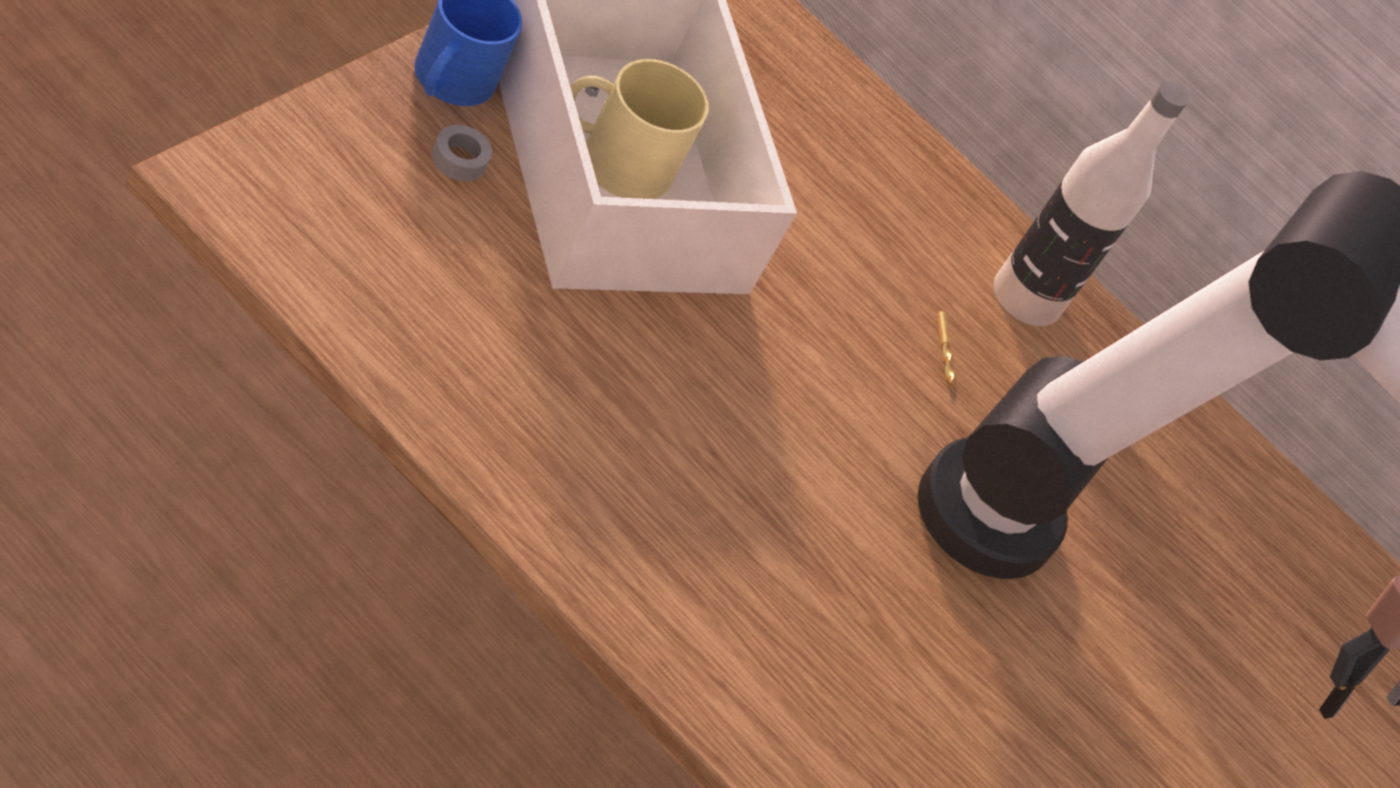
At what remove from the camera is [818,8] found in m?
3.00

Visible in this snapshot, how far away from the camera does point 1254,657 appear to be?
2.32 meters

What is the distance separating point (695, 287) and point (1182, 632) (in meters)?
0.55

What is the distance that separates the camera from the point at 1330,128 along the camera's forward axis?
103.09 inches

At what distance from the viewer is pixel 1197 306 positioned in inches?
79.60

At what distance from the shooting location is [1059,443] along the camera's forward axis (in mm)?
2144

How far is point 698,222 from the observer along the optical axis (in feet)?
7.40

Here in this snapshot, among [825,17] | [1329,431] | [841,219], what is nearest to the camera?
[841,219]

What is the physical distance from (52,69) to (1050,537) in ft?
5.25

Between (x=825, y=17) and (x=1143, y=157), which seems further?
(x=825, y=17)

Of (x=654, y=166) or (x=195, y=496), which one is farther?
(x=195, y=496)

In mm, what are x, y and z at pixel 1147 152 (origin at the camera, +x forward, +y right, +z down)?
(2323, 415, -224)

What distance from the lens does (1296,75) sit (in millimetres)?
2617

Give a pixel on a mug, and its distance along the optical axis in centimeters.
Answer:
[636,143], 232.7 centimeters

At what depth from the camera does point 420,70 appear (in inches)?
93.58

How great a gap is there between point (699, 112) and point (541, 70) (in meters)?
0.16

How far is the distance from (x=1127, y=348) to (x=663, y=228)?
17.20 inches

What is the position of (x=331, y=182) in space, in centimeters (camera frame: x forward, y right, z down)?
(226.7, -33.4, -19.1)
